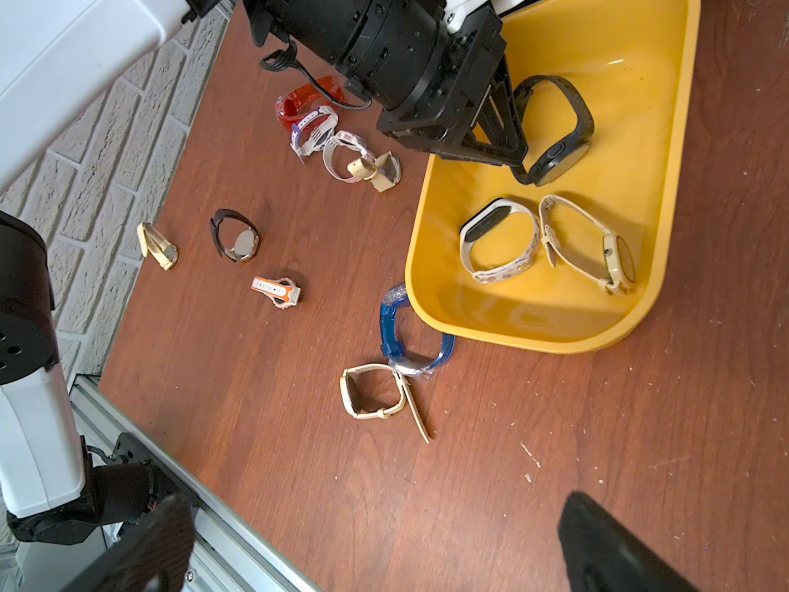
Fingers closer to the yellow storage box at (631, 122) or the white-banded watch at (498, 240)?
The white-banded watch.
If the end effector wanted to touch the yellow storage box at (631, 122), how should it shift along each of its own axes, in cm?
19.2 cm right, 7.8 cm up, 25.8 cm forward.
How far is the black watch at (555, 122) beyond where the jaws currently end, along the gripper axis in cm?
29.2 cm.
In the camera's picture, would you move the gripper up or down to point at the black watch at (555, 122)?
Up.
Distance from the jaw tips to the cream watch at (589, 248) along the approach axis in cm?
21.3 cm.
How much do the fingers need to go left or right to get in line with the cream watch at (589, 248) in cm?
15.7 cm right.
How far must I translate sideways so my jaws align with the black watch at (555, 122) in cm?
14.7 cm right.
